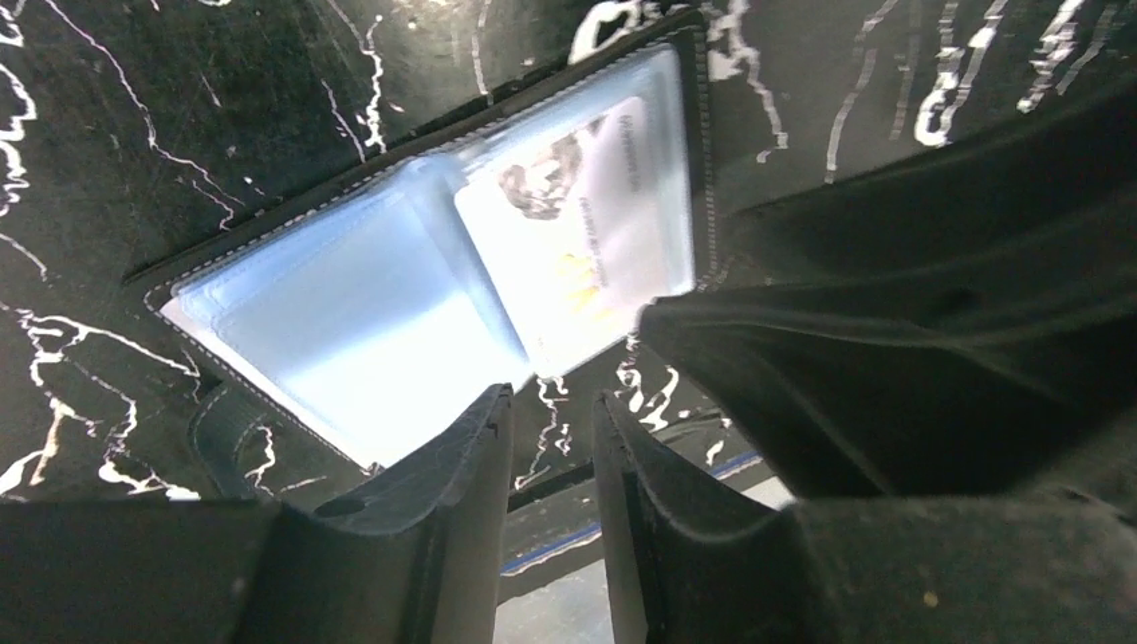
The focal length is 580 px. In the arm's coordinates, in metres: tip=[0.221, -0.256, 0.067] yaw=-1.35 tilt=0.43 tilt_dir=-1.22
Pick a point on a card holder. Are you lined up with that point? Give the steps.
Card holder: pixel (444, 278)
Going straight down, the gripper lands at: (492, 292)
Gap right in the image ≈ -0.013 m
Gap up in the image ≈ 0.010 m
Image right, in the arm's axes = (cos(yaw), sin(yaw)) = (cos(-1.35), sin(-1.35)) = (0.219, -0.976)
Image up, in the arm's axes = (-sin(yaw), cos(yaw)) = (0.976, 0.219)
Move = gap right · image right + gap up · image up = -0.013 · (0.219, -0.976) + 0.010 · (0.976, 0.219) = (0.007, 0.015) m
Target = tip + move = (0.221, -0.256) + (0.007, 0.015) = (0.228, -0.241) m
Distance to move = √(0.007² + 0.015²) = 0.017 m
Lined up (within 0.02 m)? 0.017 < 0.02, so yes
